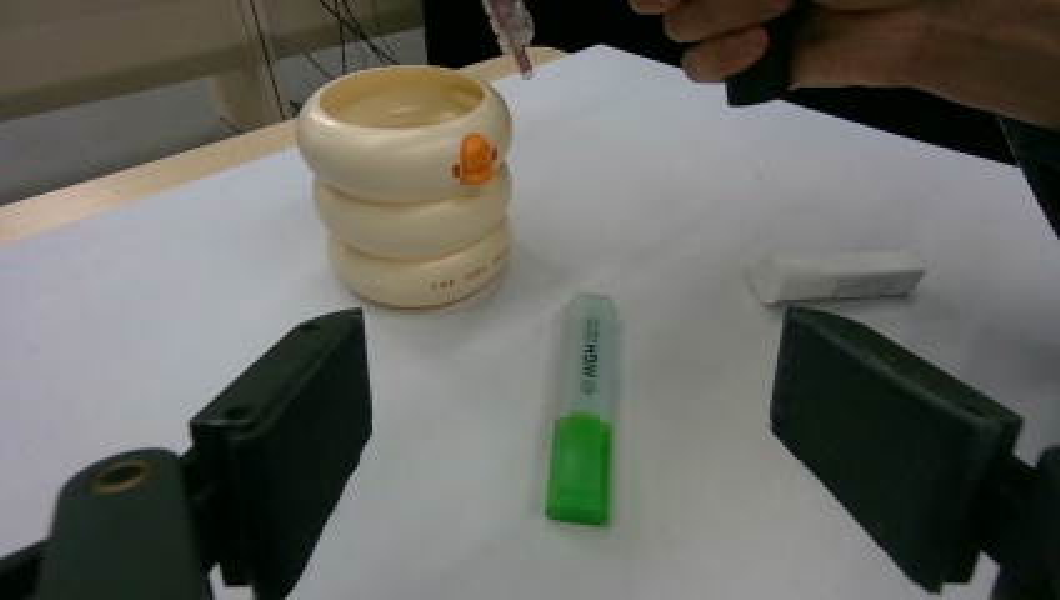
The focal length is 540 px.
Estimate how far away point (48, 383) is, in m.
0.250
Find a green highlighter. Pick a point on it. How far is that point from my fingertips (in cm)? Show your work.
Where the fingertips would meet: pixel (576, 336), depth ≈ 11.4 cm
Green highlighter: pixel (578, 478), depth ≈ 20.8 cm
Ahead = object depth - fingertip depth = 20.8 - 11.4 = 9.4 cm
Right of the fingertips ≈ 0.9 cm
Down from the fingertips ≈ 6.1 cm
Total distance = √(ahead² + right² + down²) = √(9.4² + 0.9² + 6.1²) = 11.2 cm
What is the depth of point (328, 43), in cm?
161.2
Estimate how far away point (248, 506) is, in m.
0.064
